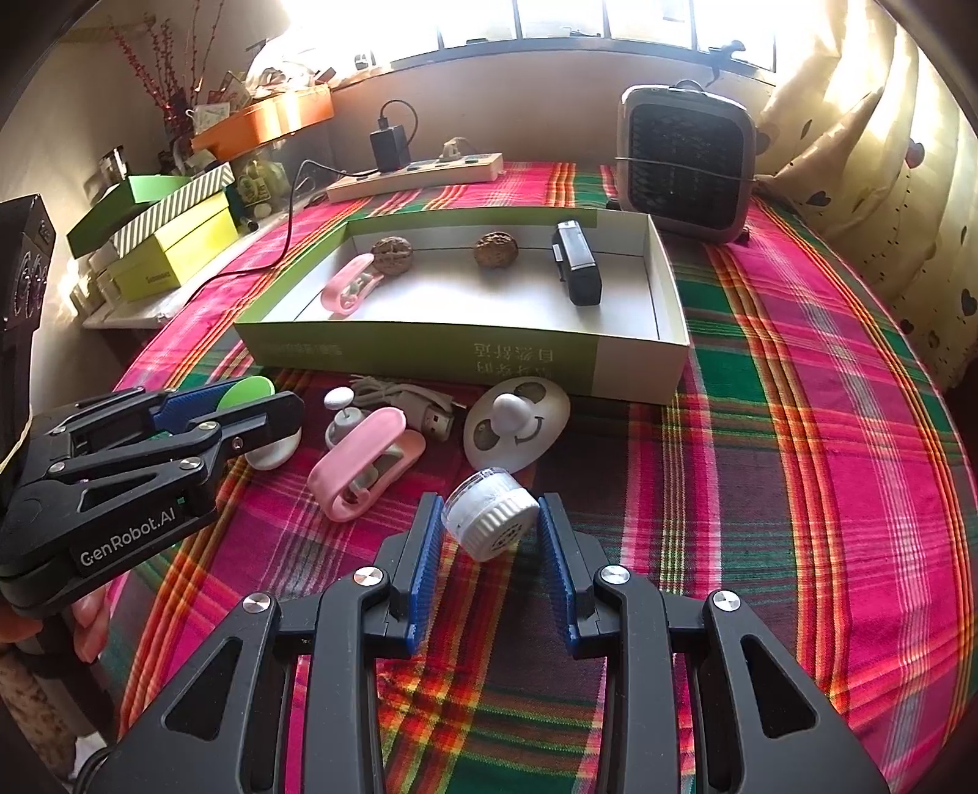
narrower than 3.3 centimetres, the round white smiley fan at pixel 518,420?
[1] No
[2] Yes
[1]
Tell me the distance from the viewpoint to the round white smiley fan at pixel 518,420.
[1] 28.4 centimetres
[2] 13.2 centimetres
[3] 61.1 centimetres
[2]
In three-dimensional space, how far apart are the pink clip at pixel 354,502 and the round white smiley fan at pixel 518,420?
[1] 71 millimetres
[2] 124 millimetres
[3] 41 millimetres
[1]
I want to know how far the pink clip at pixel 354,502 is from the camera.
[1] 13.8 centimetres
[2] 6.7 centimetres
[1]
